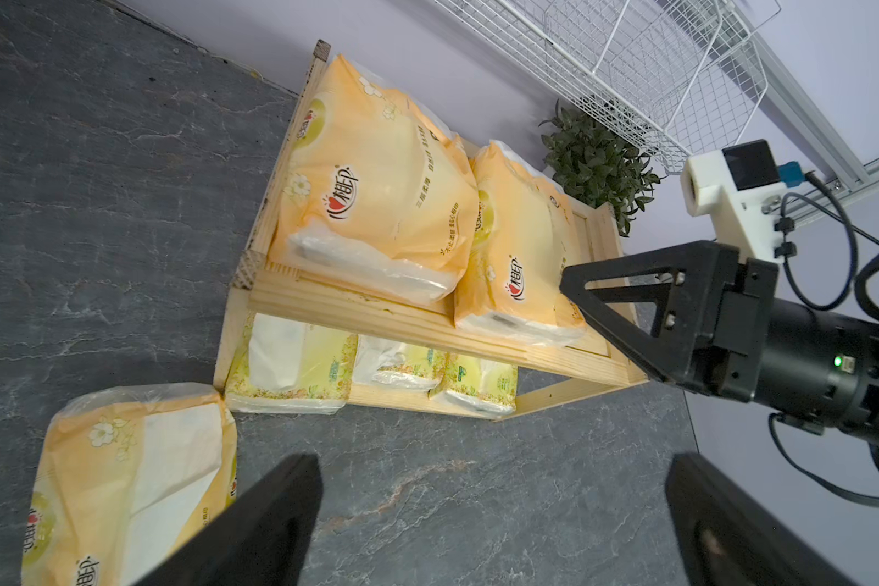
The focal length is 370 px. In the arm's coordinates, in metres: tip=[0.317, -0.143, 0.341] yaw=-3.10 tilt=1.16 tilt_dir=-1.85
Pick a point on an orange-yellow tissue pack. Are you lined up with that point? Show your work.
Orange-yellow tissue pack: pixel (378, 195)
Going straight down, the gripper lands at: (266, 508)
Error right in the picture ≈ -0.024 m (measured in the arm's xy plane; from this camera angle, the point appears right of the landing spot)
Error up in the picture ≈ 0.126 m
Picture right, in the arm's axes = (cos(yaw), sin(yaw)) = (cos(-3.10), sin(-3.10)) = (-0.999, -0.042)
Picture up, in the arm's axes = (-sin(yaw), cos(yaw)) = (0.042, -0.999)
Move = error right * picture right + error up * picture up = -0.024 * (-0.999, -0.042) + 0.126 * (0.042, -0.999) = (0.029, -0.125) m
New position = tip + move = (0.317, -0.143) + (0.029, -0.125) = (0.346, -0.268) m
Distance to move = sqrt(0.029^2 + (-0.125)^2) = 0.128 m
Lined up (within 0.02 m)? 0.128 >= 0.02, so no
